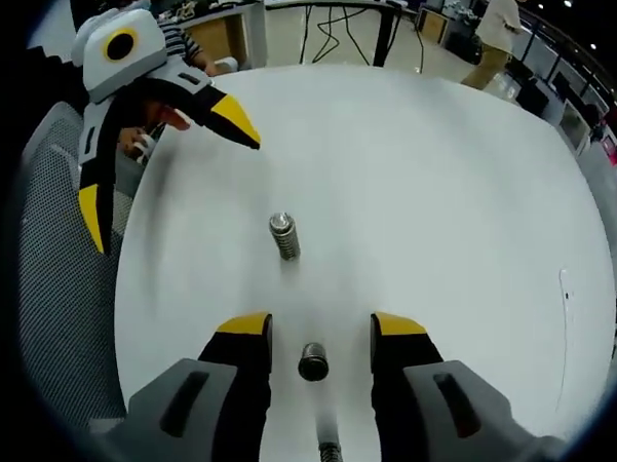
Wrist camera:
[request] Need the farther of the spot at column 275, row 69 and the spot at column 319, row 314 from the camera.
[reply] The spot at column 275, row 69.
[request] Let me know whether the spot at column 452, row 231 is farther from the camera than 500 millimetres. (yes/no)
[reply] No.
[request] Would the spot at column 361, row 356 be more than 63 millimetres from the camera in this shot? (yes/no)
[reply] Yes.
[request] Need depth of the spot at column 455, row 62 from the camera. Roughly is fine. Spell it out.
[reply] Two thousand one hundred five millimetres.
